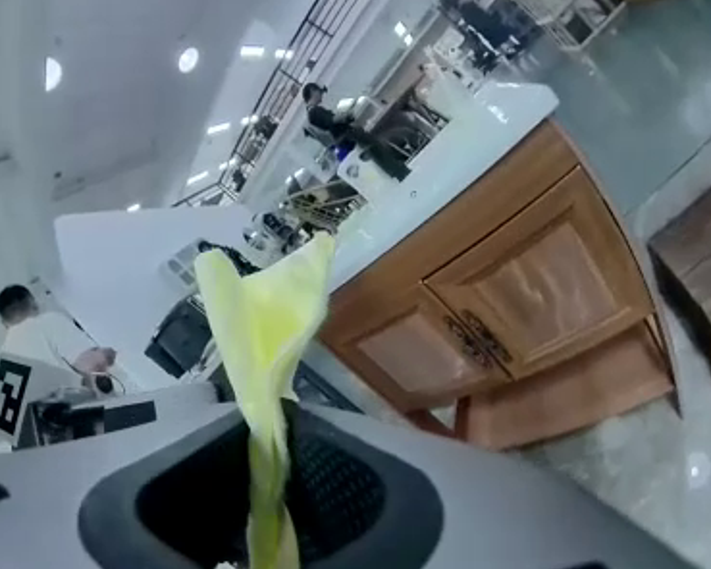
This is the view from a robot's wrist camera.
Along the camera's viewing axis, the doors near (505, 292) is 46.0 centimetres out.
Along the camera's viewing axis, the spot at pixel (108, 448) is 5.0 centimetres out.
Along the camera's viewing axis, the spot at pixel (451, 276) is 46.5 centimetres out.
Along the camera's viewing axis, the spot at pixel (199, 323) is 258.0 centimetres out.
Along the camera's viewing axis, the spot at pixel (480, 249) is 42.6 centimetres out.
